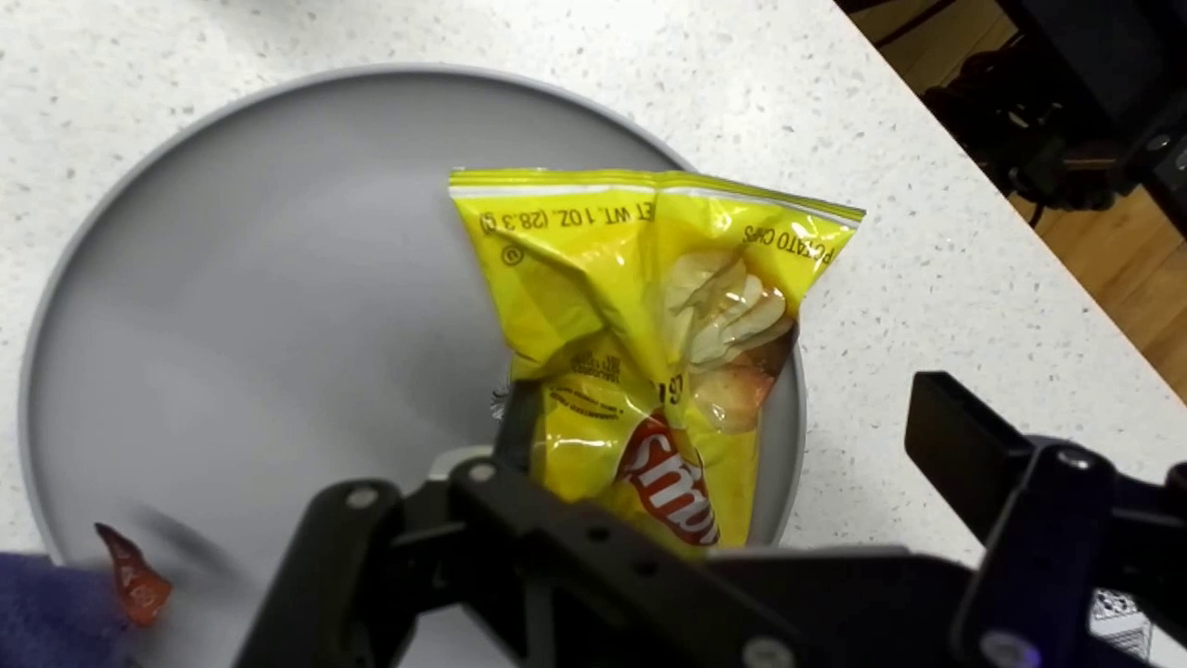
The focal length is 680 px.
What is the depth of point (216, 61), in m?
0.21
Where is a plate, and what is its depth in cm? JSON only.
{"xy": [277, 277], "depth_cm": 22.6}
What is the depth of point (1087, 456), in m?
0.11
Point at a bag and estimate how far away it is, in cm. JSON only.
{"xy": [650, 305], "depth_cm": 20.3}
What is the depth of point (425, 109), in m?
0.21
